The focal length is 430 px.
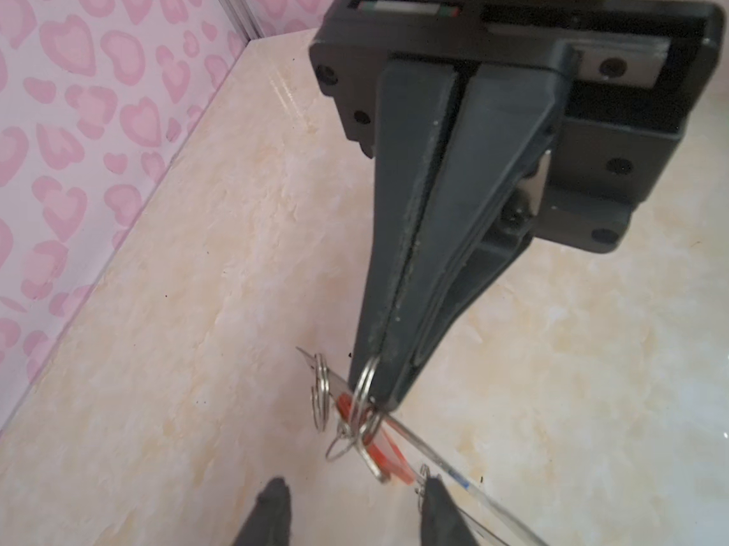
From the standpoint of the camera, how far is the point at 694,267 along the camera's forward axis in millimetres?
334

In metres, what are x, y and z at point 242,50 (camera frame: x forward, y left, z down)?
(0.826, 0.243, -0.412)

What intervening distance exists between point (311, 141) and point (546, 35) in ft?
1.619

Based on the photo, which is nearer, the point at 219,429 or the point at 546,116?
the point at 546,116

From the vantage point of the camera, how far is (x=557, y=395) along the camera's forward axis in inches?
12.68

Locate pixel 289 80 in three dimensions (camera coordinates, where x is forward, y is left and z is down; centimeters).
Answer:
(67.1, 12.1, -28.8)

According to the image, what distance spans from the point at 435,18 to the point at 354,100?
33 mm

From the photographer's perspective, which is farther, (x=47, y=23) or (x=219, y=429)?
(x=47, y=23)

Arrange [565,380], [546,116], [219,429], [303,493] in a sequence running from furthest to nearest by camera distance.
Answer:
[219,429] → [303,493] → [565,380] → [546,116]

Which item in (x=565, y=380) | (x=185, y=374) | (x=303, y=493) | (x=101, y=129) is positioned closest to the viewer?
(x=565, y=380)

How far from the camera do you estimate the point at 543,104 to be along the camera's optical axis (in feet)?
0.319

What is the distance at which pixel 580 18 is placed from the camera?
4.12 inches

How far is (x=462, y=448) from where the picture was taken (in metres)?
0.326

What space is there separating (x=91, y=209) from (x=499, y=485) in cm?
60.7

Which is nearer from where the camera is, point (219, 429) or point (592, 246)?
point (592, 246)

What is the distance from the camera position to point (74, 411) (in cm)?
47.6

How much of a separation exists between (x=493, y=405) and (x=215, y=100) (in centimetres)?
64.3

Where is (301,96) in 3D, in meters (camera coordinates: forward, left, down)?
(0.637, 0.096, -0.250)

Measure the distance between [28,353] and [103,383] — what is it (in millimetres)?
155

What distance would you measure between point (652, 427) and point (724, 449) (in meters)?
0.037

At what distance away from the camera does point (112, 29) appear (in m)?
0.600

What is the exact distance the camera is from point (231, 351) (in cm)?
44.3

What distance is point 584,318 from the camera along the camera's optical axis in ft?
1.125
